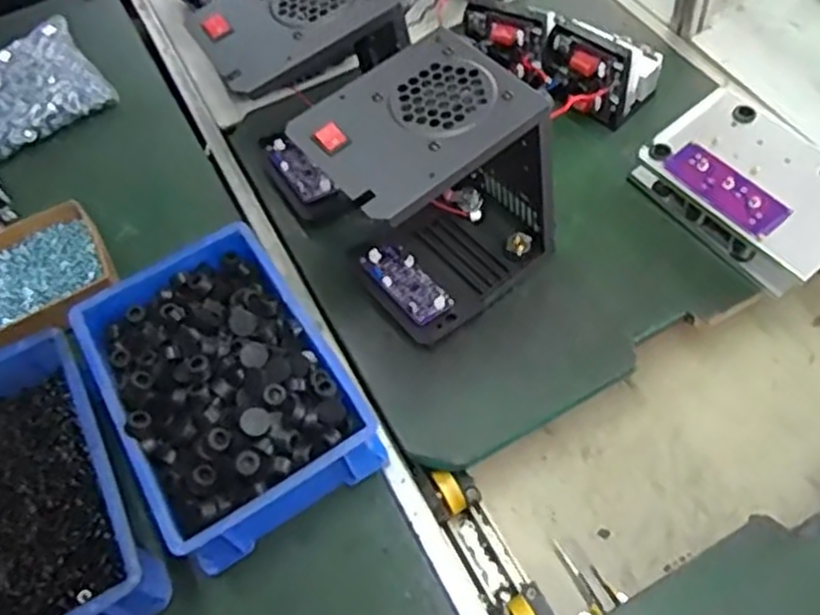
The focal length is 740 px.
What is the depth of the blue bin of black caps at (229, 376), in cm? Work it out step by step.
Endpoints: (155, 262), (289, 519)
Physical size ≈ 28.5 cm
Size in pixels = sqrt((289 - 155)^2 + (519 - 262)^2) = 290 px
Distance from the camera = focal length * physical size / size in pixels = 740 * 28.5 / 290 = 72.7 cm
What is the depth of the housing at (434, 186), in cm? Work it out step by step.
Endpoints: (373, 67), (512, 287)
Physical size ≈ 25.8 cm
Size in pixels = sqrt((512 - 373)^2 + (287 - 67)^2) = 260 px
Distance from the camera = focal length * physical size / size in pixels = 740 * 25.8 / 260 = 73.4 cm
